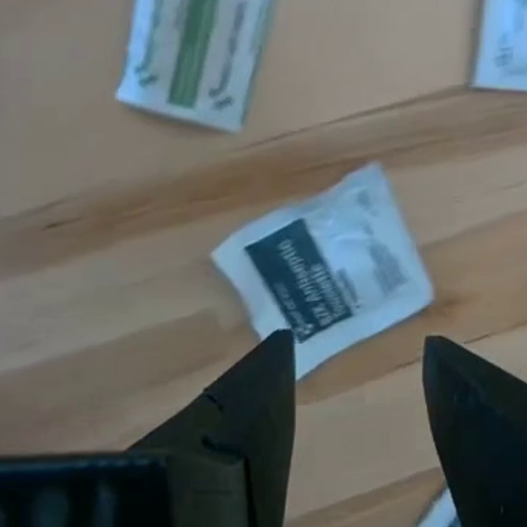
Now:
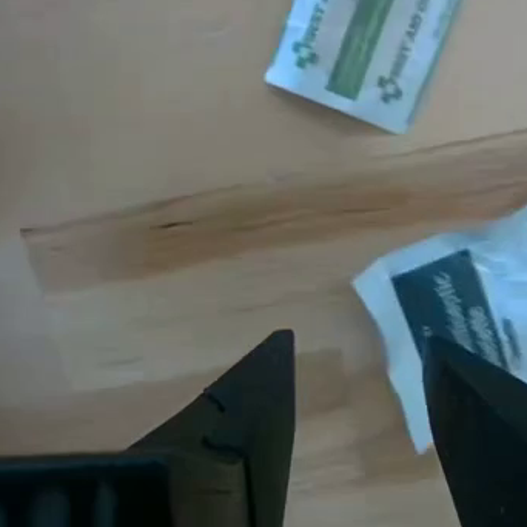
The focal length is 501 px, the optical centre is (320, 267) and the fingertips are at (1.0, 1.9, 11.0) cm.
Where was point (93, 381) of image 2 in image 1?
[6, 364]
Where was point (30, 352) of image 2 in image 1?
out of view
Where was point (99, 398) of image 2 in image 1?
[14, 378]
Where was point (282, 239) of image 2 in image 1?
[150, 226]
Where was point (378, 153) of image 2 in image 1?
[217, 150]
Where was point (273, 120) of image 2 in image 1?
[127, 131]
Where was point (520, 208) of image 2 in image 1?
[337, 182]
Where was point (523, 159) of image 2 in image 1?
[333, 144]
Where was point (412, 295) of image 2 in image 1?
[263, 260]
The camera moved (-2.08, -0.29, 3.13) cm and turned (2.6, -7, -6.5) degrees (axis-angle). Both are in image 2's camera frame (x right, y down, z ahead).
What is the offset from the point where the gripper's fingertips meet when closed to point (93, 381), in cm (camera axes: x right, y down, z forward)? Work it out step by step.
In image 1: (6, 364)
Lens distortion: small
Corrected for the turn = (6, 364) rotated by (-2.6, 7, 6.5) degrees = (74, 350)
Parallax in y = 350 − 381 = -31 px
Pixels from centre = 350 − 267 = 83 px
Depth = (focal length × move down − pixels from centre × move ahead) / parallax = (501 × (-0.29) − 83 × 3.13) / (-31) = (-145.29 − 259.79) / (-31) = -405.08 / (-31) = 13.1 cm
Right of the camera = (x − centre x) × depth / focal length = (93 − 320) × 13.1 / 501 = -5.9 cm
Down from the camera = (y − centre y) × depth / focal length = (381 − 267) × 13.1 / 501 = 3.0 cm
Offset = (right, down, depth) − fingertips = (-5.9, 3.0, 13.1) − (1.0, 1.9, 11.0) = (-6.9, 1.1, 2.1) cm
Would the fingertips close on that exact spot? no
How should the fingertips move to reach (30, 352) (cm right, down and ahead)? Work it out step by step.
In image 1: out of view, so can't triangulate
Depth ≈ 12.5 cm
Right of the camera = (x − centre x) × depth / focal length = (30 − 320) × 12.5 / 501 = -7.2 cm
Down from the camera = (y − centre y) × depth / focal length = (352 − 267) × 12.5 / 501 = 2.1 cm
Offset = (right, down, depth) − fingertips = (-7.2, 2.1, 12.5) − (1.0, 1.9, 11.0) = (-8.2, 0.2, 1.5) cm
Would the fingertips close on that exact spot? no
